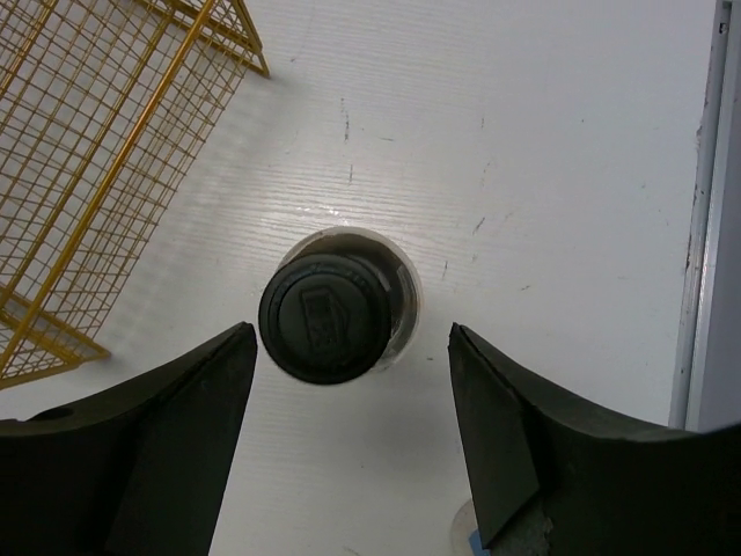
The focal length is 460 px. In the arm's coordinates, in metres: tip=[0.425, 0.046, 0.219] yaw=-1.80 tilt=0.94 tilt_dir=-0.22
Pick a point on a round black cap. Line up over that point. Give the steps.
Round black cap: at (325, 309)
Where the gripper would land: (351, 335)
Gap right in the image: about -0.003 m
Gap up in the image: about 0.009 m
Image right, in the arm's axes = (cos(yaw), sin(yaw)) = (cos(-1.80), sin(-1.80)) = (-0.227, -0.974)
Image up, in the arm's axes = (-sin(yaw), cos(yaw)) = (0.974, -0.227)
Move = gap right * image right + gap up * image up = -0.003 * (-0.227, -0.974) + 0.009 * (0.974, -0.227) = (0.009, 0.001) m
Goal = tip + move = (0.425, 0.046) + (0.009, 0.001) = (0.434, 0.047) m
Distance to move = sqrt(0.009^2 + 0.001^2) = 0.009 m
Already lined up (within 0.02 m)? 0.009 < 0.02, so yes
